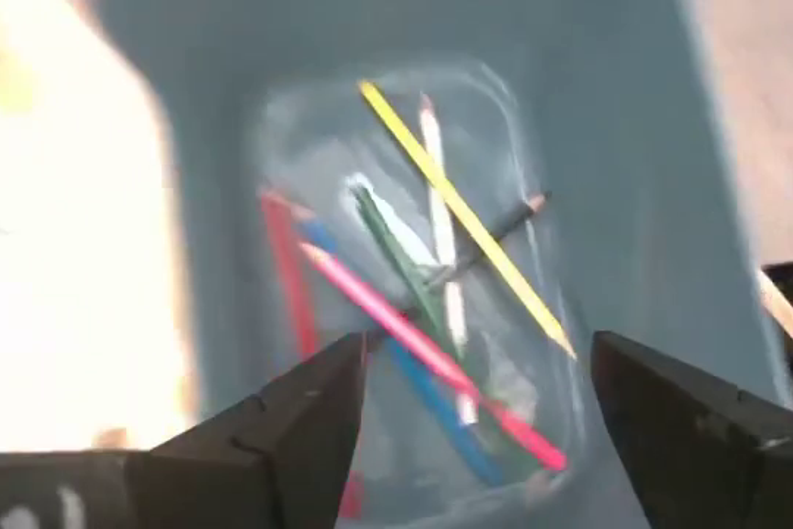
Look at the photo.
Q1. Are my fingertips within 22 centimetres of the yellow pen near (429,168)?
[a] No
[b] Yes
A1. b

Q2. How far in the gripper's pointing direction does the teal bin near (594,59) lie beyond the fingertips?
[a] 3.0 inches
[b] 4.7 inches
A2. b

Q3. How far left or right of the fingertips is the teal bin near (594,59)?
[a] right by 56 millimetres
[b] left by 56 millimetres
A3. a

